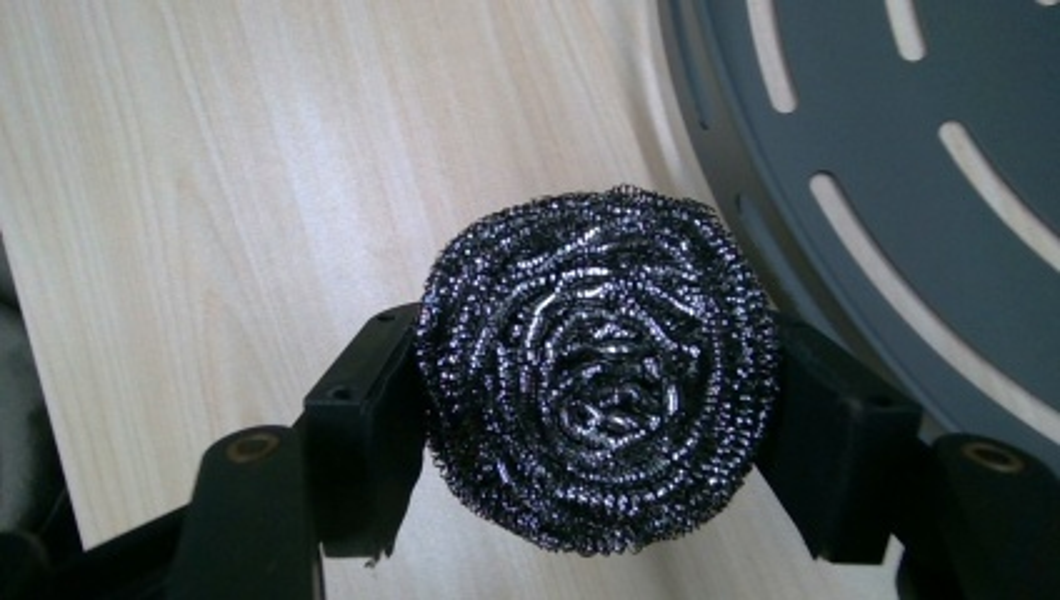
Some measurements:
Operator: Let's figure out how wide the round steel-wool scourer at pixel (598,333) is.
a. 14.7 centimetres b. 26.6 centimetres c. 4.5 centimetres d. 8.1 centimetres
Robot: c
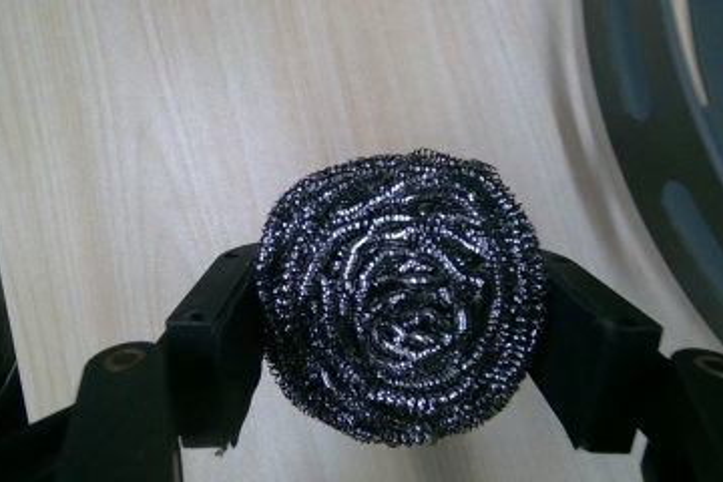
Operator: Let's figure out how wide the scourer at pixel (402,272) is.
a. 3.0 centimetres b. 6.6 centimetres c. 4.4 centimetres
Robot: c
